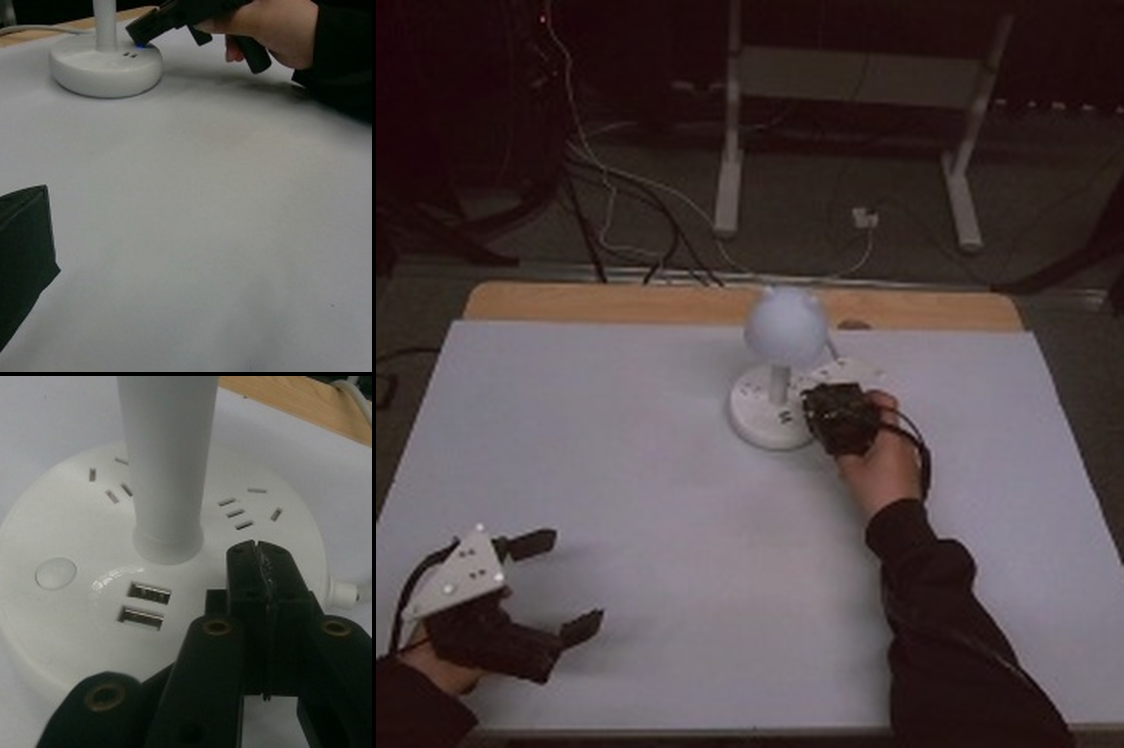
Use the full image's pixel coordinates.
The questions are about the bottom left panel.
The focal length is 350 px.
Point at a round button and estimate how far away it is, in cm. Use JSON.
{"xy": [55, 574], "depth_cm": 11.0}
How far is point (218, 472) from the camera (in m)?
0.146
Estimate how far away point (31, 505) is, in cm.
12.5
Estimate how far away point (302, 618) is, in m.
0.075
